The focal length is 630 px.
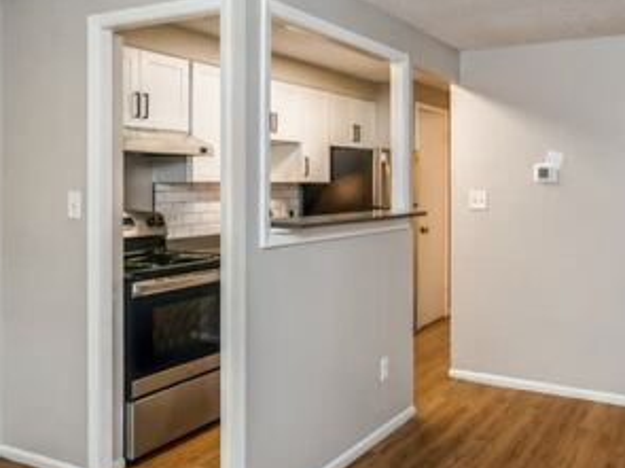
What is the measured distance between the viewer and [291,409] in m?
2.82

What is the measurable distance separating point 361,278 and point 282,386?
28.7 inches

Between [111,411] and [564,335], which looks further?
[564,335]

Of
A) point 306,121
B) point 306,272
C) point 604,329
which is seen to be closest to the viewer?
point 306,272

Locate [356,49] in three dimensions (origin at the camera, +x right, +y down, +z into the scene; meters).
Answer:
(0.24, -0.95, 3.18)

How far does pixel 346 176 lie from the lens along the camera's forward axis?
496 centimetres

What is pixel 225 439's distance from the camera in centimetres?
262

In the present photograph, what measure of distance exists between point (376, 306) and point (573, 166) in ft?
5.36

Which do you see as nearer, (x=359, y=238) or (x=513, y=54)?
(x=359, y=238)

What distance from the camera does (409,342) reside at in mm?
3734

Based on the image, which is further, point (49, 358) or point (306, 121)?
point (306, 121)

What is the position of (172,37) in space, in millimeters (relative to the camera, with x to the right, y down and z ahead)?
(-792, -1156, 3741)

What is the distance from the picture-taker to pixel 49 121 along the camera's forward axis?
125 inches

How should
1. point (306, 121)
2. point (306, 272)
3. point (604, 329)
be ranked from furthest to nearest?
point (306, 121), point (604, 329), point (306, 272)

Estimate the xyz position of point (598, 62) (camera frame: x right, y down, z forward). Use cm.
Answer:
(182, -109, 372)

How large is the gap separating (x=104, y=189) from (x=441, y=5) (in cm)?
188

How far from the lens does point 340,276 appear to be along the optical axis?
309 cm

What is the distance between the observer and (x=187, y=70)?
379 centimetres

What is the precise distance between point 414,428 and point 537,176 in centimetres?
176

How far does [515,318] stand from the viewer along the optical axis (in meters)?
4.15

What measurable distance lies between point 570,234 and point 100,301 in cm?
276

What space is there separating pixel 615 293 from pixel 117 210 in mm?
2911

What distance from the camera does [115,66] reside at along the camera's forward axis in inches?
119
